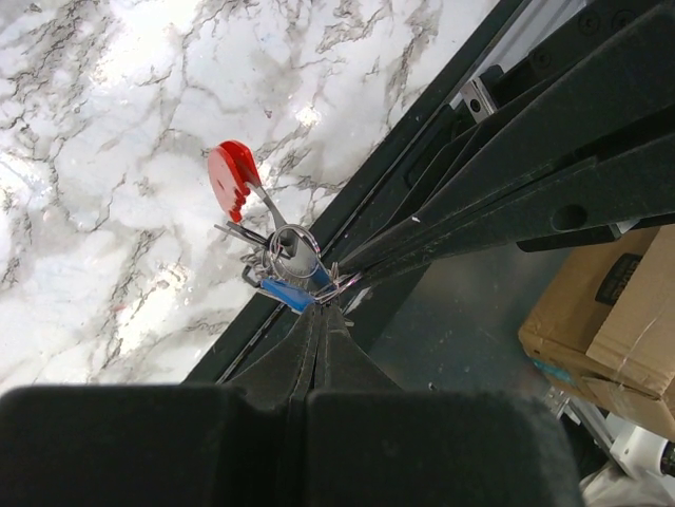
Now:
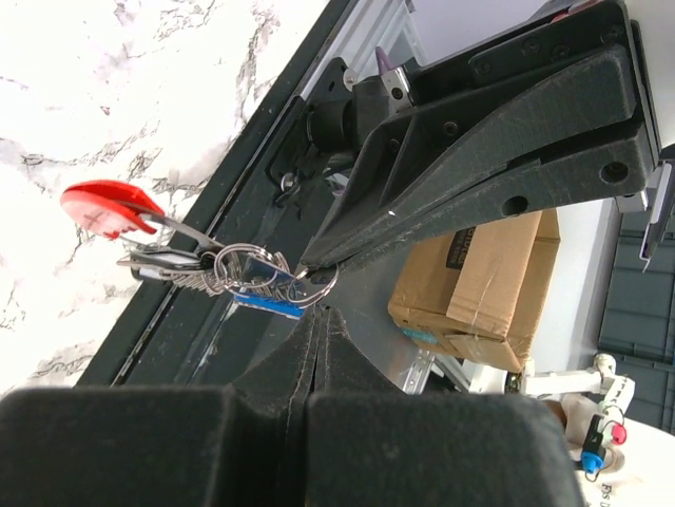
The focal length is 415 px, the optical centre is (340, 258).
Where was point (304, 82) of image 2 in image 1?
[455, 91]
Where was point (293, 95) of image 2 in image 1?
[443, 104]
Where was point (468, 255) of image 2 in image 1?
[625, 290]
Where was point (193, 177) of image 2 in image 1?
[334, 177]
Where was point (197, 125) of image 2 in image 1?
[344, 129]
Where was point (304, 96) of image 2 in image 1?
[453, 105]
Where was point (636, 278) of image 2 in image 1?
out of view
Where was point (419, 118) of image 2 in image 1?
moved
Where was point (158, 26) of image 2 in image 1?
[321, 40]
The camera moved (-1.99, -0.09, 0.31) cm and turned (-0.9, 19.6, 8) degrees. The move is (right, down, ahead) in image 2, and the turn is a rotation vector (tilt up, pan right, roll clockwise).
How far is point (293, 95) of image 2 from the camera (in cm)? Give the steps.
Match in image 1: (443, 104)
Lens distortion: small
Without the rotation = (443, 104) rotated by (0.9, -19.6, -8) degrees = (277, 96)
Parallax in x = 277 - 293 = -16 px
Pixels from centre = 277 - 340 = -63 px
Depth = (focal length * move right - pixels from centre * move ahead) / parallax = (415 * (-1.99) - (-63) * 0.31) / (-16) = (-825.85 - (-19.53)) / (-16) = -806.32 / (-16) = 50.4 cm
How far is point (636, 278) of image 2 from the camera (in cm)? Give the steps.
Match in image 1: out of view, so can't triangulate
Estimated depth: about 206.4 cm
